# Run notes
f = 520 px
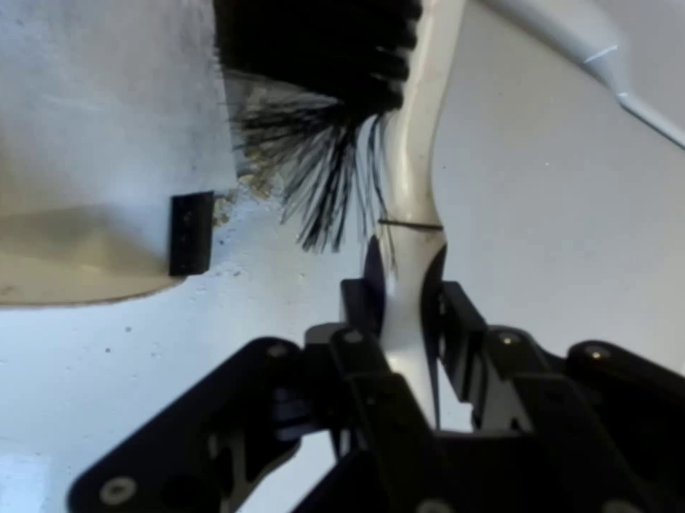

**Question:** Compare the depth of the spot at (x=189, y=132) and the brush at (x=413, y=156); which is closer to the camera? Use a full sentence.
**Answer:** Of the spot at (x=189, y=132) and the brush at (x=413, y=156), the shallower in depth is the brush at (x=413, y=156).

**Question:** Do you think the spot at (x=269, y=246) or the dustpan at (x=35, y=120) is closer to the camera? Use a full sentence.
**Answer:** Between the spot at (x=269, y=246) and the dustpan at (x=35, y=120), the one closer to the camera is the dustpan at (x=35, y=120).

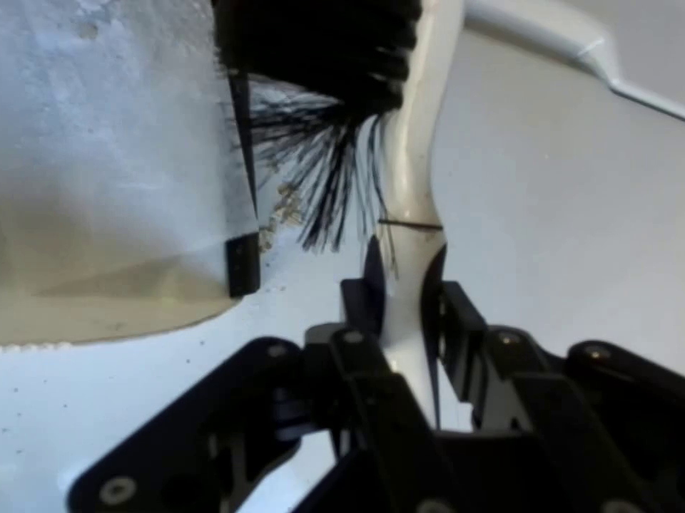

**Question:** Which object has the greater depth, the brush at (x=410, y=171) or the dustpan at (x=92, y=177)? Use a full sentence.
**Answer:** Depth comparison of the brush at (x=410, y=171) and the dustpan at (x=92, y=177): the farther is the dustpan.

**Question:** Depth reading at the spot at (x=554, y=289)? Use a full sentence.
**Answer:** Relative to the camera, the spot at (x=554, y=289) sits at a depth of 33.9cm.

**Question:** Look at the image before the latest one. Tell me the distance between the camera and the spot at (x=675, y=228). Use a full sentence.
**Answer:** The distance between the lens and the spot at (x=675, y=228) is 36.1cm.

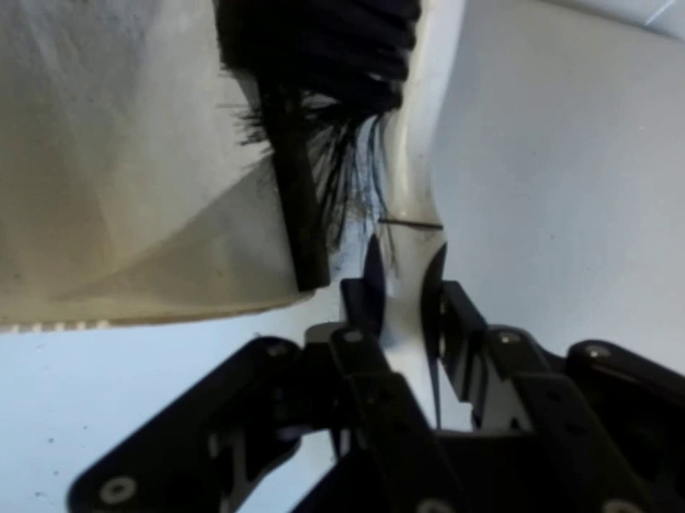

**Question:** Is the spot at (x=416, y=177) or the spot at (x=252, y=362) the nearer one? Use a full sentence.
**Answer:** Comparing how far the spot at (x=416, y=177) and the spot at (x=252, y=362) are from the camera, the nearer is the spot at (x=252, y=362).

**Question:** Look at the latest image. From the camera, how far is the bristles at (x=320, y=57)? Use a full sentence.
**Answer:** Relative to the camera, the bristles at (x=320, y=57) sit at a depth of 14.7cm.

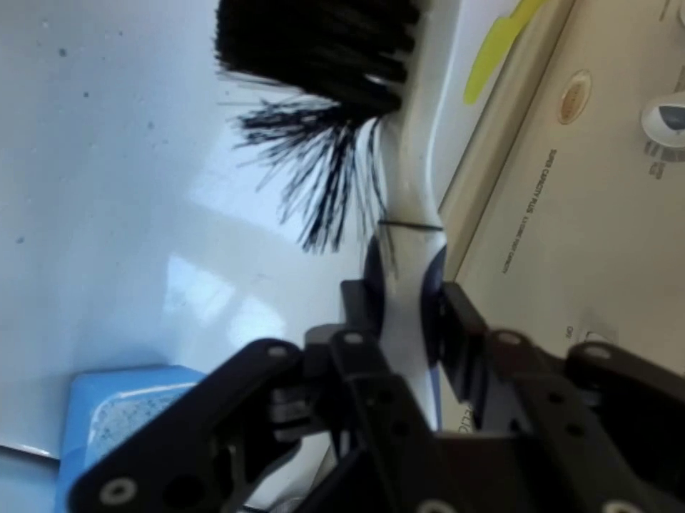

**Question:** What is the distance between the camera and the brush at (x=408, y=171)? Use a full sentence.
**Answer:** The scene depth at the brush at (x=408, y=171) is 15.6cm.

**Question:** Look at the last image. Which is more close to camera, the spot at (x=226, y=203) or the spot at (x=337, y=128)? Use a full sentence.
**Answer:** Of the spot at (x=226, y=203) and the spot at (x=337, y=128), the camera is closer to the spot at (x=337, y=128).

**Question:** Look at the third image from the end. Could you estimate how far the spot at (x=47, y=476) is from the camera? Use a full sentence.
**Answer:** The spot at (x=47, y=476) lies at roughly 21.6cm from the camera.

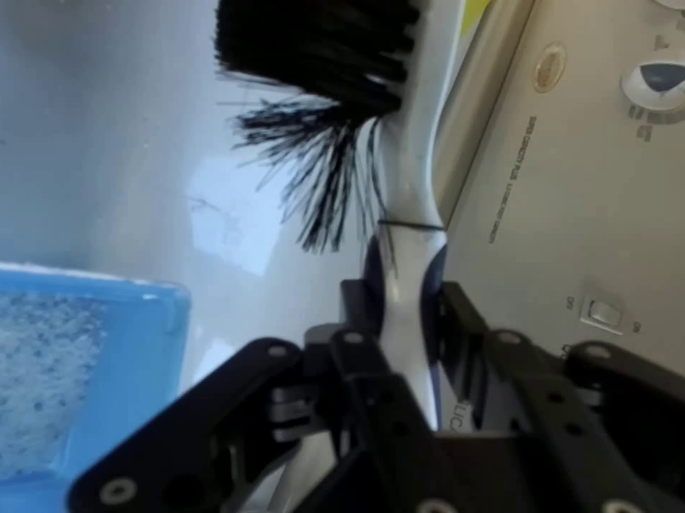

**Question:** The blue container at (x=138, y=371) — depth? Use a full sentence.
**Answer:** The scene depth at the blue container at (x=138, y=371) is 17.0cm.

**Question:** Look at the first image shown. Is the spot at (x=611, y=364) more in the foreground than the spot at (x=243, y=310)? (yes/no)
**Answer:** Yes

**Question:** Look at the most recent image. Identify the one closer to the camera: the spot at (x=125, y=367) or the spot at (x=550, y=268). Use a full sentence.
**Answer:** Of the spot at (x=125, y=367) and the spot at (x=550, y=268), nearest the camera position is the spot at (x=125, y=367).

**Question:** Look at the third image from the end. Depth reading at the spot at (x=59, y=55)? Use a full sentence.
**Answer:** The camera is separated from the spot at (x=59, y=55) by 16.7cm.

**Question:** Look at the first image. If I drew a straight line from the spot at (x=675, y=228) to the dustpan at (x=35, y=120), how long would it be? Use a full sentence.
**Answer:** In the real scene, the spot at (x=675, y=228) and the dustpan at (x=35, y=120) are separated by 37.4cm, point to point.

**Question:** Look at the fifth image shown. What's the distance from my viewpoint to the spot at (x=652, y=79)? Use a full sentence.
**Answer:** Measured from the camera, the spot at (x=652, y=79) is 34.3cm away.

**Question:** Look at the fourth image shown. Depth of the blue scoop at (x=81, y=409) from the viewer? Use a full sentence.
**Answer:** The blue scoop at (x=81, y=409) appears at a camera distance of 17.9cm.

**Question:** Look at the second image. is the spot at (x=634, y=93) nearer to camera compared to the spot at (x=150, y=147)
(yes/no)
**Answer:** No

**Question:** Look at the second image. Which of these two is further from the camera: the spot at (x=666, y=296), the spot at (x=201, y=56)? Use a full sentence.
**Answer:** As for the spot at (x=666, y=296) and the spot at (x=201, y=56), the farther away is the spot at (x=666, y=296).

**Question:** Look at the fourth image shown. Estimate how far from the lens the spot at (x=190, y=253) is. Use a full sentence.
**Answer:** Along the camera's viewing axis, the spot at (x=190, y=253) is 21.4cm out.

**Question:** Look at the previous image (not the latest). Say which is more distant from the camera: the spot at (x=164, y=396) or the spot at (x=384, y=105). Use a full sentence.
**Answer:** As for the spot at (x=164, y=396) and the spot at (x=384, y=105), the farther away is the spot at (x=164, y=396).

